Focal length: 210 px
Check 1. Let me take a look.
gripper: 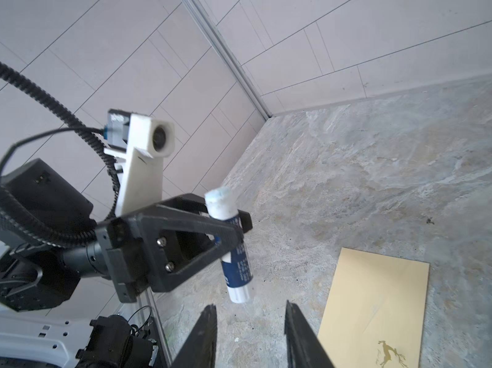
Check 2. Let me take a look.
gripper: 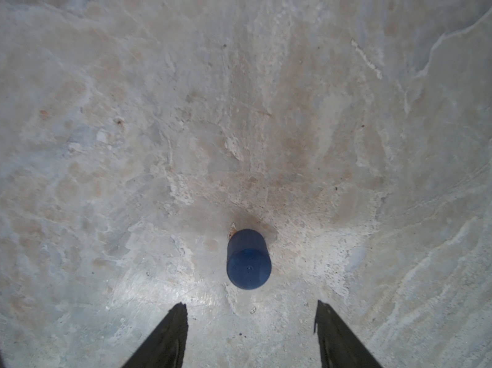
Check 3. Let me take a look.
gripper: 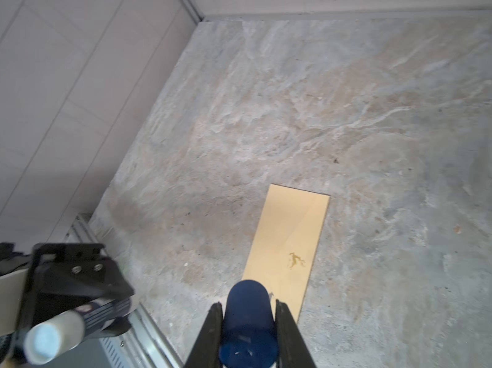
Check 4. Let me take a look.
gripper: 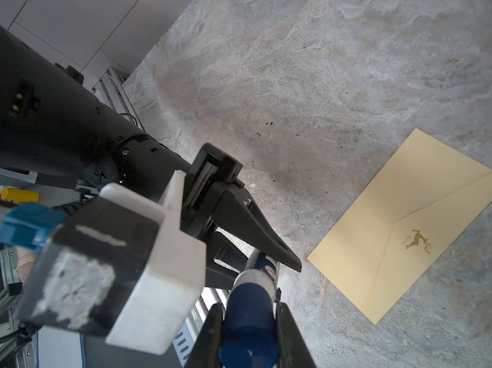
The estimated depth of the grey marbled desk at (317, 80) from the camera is 34.5 cm.
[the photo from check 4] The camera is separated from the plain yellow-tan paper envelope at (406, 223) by 25.7 cm.
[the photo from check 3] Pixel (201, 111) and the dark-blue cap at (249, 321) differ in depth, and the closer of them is the dark-blue cap at (249, 321).
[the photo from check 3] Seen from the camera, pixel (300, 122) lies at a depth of 41.2 cm.
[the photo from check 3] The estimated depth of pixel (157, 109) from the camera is 67.1 cm.
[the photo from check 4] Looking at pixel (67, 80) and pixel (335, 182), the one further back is pixel (335, 182).
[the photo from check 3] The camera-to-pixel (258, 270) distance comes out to 35.3 cm.
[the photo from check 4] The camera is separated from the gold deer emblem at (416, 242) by 24.9 cm.
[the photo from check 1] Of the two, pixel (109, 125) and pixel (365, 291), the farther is pixel (365, 291).
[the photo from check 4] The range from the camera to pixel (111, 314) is 5.9 cm.
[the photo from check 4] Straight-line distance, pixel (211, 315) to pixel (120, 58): 67.1 cm.
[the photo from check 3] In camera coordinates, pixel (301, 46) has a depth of 47.5 cm.
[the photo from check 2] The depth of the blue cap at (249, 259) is 10.8 cm.
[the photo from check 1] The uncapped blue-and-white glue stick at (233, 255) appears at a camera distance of 16.8 cm.
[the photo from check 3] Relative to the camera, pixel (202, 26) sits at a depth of 69.7 cm.
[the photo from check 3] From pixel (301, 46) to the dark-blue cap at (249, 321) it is 53.2 cm.
